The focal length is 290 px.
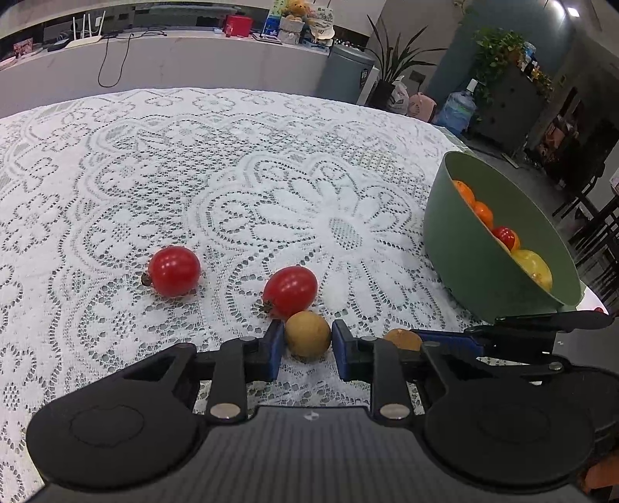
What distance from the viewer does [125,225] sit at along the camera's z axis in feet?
0.60

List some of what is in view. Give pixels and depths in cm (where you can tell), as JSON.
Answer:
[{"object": "white lace tablecloth", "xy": [232, 186]}, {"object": "oval red cherry tomato", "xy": [291, 291], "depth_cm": 16.7}, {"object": "small round tan fruit", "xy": [308, 335], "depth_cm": 14.4}]

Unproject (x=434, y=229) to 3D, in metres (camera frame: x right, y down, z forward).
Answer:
(0.106, -0.025, 0.232)

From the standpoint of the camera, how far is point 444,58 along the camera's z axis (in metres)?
1.84

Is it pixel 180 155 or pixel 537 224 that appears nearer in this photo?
pixel 180 155

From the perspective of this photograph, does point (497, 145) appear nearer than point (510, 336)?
No

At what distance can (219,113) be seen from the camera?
328 mm

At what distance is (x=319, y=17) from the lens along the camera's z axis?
1.33 m

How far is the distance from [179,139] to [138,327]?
21.2 cm

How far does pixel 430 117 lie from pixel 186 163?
7.482ft

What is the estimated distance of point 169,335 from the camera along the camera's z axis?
0.492 ft

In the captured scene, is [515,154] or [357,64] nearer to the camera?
[357,64]

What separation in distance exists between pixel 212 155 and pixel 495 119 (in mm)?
3100

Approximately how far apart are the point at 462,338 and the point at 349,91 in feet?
5.29

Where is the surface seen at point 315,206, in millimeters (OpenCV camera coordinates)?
(4, -47, 258)

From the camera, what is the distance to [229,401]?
66 millimetres

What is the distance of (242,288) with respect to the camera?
18.5 centimetres

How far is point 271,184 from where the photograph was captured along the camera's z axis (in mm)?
261
